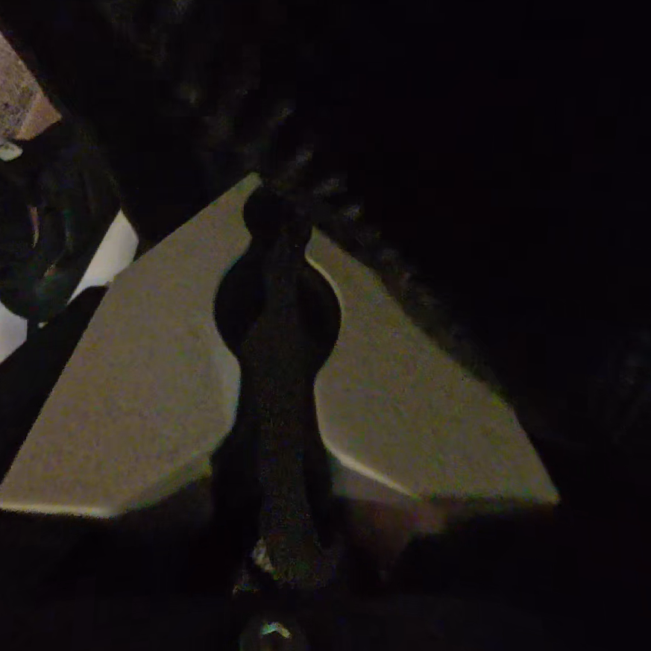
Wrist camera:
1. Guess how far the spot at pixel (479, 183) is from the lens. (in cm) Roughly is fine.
Around 5cm.
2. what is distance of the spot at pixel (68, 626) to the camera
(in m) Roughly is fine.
I'd estimate 0.05m.
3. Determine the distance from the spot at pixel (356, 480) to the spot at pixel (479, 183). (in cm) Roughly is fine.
It's about 4cm.
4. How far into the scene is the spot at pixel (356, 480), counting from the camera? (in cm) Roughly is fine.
The spot at pixel (356, 480) sits about 7cm away.
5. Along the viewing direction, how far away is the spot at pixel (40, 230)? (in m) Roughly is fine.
I'd say 0.52m.
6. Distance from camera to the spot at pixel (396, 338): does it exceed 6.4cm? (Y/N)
Y
